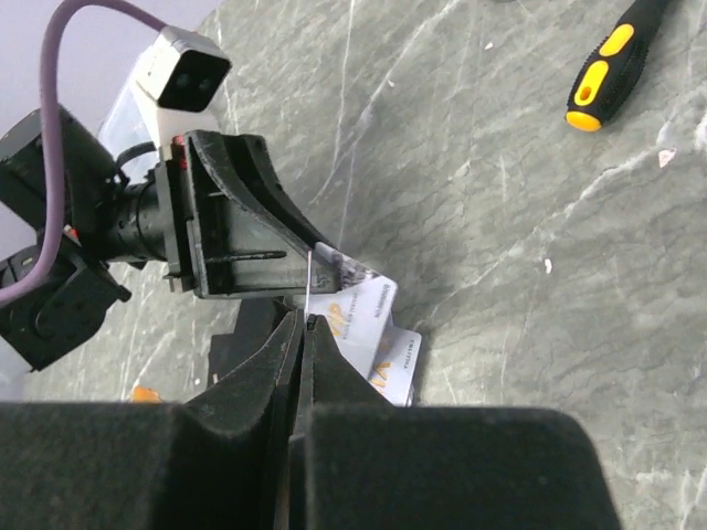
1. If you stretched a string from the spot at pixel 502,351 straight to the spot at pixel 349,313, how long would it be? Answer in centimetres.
Straight line: 8.8 centimetres.
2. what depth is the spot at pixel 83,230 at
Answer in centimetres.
Roughly 30.7 centimetres.
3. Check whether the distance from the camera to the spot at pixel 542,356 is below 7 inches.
no
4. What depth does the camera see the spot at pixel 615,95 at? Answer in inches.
Around 9.5 inches.
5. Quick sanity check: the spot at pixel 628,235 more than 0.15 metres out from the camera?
yes
